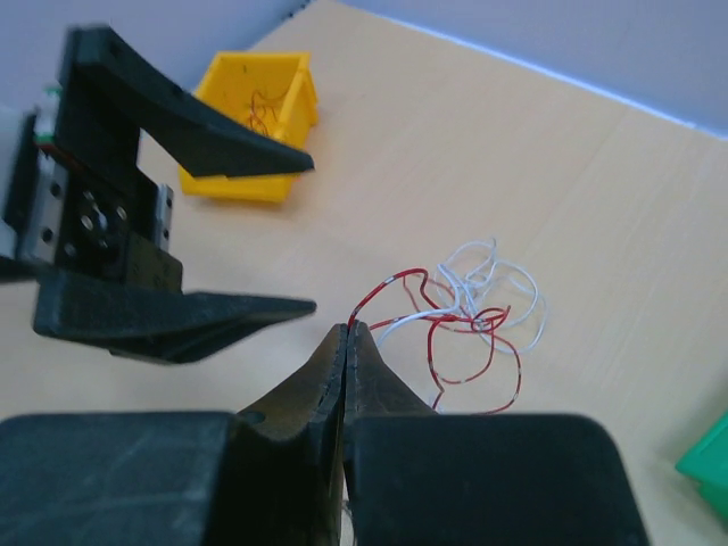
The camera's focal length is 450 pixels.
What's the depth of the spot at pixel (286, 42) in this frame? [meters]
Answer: Approximately 0.666 m
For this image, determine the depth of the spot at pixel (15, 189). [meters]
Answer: Approximately 0.167 m
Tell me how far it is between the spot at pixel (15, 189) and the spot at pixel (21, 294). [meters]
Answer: Approximately 0.389 m
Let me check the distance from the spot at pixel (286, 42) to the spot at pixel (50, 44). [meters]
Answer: Approximately 0.300 m
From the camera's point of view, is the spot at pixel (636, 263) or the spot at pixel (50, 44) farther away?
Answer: The spot at pixel (50, 44)
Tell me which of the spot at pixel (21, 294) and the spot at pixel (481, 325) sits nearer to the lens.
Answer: The spot at pixel (481, 325)
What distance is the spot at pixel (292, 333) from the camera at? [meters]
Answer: Approximately 0.417 m
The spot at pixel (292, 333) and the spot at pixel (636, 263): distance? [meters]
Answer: Approximately 0.329 m
